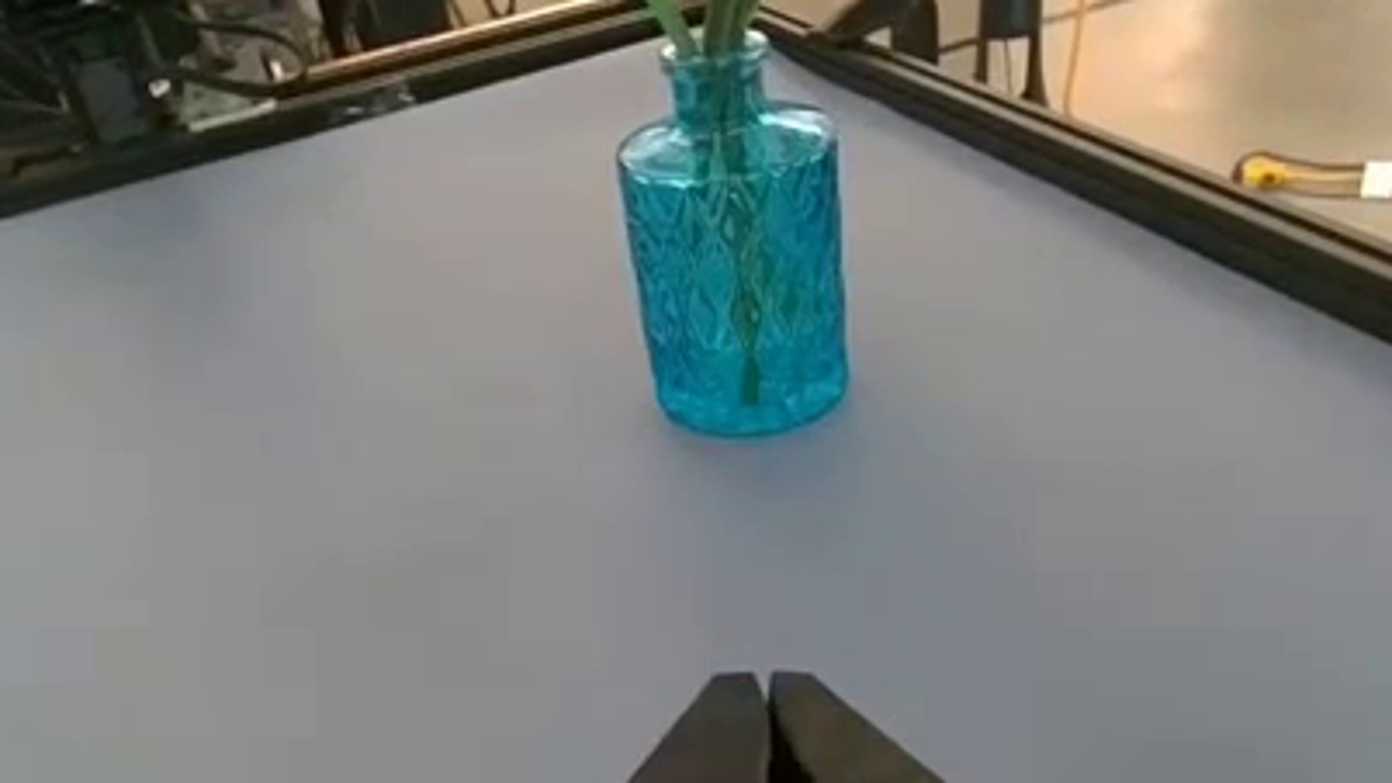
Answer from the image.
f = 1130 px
(1) Length of the blue vase at (728, 168) (centimetres)? Tell me briefly.
Solution: About 11.1 cm, I think.
(2) Exceeds 10 cm in width: the blue vase at (728, 168)? True or false?
Solution: False
